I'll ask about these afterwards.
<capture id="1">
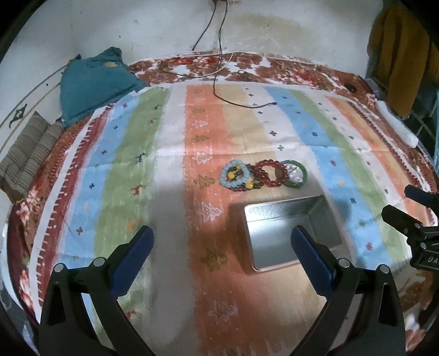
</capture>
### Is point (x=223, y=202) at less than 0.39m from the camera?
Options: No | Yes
Yes

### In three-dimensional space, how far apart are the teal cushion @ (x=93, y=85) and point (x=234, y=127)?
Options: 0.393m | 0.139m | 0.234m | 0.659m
0.659m

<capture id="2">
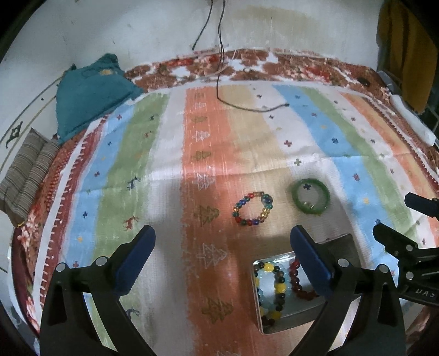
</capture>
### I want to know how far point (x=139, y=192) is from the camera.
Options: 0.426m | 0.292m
0.292m

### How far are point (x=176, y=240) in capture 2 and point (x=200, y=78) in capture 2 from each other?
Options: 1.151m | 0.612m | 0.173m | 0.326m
0.612m

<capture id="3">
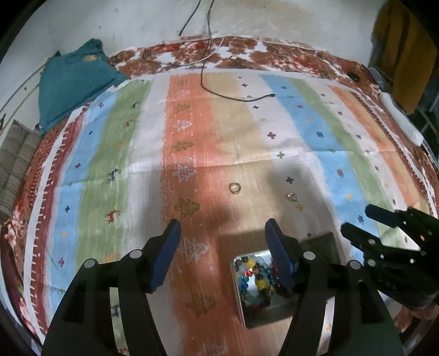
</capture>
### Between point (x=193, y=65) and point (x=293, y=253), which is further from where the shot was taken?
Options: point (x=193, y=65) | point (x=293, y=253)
point (x=193, y=65)

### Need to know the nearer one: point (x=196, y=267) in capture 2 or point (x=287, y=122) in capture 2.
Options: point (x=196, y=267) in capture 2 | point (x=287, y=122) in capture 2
point (x=196, y=267) in capture 2

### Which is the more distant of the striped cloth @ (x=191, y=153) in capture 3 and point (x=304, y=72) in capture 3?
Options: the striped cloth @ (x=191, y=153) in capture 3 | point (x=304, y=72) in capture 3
point (x=304, y=72) in capture 3

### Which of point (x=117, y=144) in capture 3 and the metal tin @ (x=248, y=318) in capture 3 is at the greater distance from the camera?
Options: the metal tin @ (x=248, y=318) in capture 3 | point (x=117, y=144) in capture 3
point (x=117, y=144) in capture 3

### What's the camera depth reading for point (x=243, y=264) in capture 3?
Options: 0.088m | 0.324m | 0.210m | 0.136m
0.210m

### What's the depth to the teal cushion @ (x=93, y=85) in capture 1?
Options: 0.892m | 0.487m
0.487m

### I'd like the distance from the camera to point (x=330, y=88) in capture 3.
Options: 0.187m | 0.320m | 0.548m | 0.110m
0.548m

